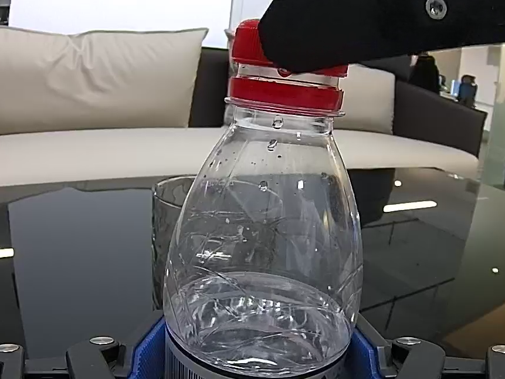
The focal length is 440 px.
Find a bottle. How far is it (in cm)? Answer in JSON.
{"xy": [263, 280], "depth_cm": 10.0}
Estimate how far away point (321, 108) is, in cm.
10.3
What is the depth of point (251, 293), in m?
0.101
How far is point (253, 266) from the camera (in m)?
0.101
